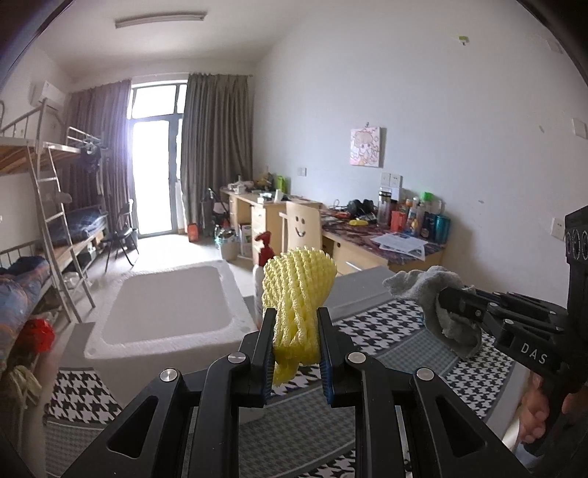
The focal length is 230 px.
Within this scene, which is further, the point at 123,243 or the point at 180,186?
the point at 180,186

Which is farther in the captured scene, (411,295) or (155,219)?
(155,219)

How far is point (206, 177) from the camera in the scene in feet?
10.871

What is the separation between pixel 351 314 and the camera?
48.6 centimetres

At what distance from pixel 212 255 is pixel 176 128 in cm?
228.6

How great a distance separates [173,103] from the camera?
8.903 ft

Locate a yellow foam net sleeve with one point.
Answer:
[298,283]

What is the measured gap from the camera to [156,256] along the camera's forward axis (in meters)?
2.567

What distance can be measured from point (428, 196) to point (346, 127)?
94.1 centimetres

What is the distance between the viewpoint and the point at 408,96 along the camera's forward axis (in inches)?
41.63

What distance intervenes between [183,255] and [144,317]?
104.78 inches

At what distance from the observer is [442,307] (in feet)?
0.492

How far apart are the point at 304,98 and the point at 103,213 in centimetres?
312.9

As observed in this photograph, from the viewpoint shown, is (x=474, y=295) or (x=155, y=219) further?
(x=155, y=219)

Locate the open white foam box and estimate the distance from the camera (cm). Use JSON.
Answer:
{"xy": [169, 313], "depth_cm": 29.9}

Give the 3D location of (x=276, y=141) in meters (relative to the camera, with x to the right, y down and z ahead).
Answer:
(-0.256, -1.517, 2.729)

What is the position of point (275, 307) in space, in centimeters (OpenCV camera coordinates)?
(-1.1, 2.8, 12.1)

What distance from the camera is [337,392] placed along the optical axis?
6.7 centimetres

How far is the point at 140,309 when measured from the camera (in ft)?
0.881
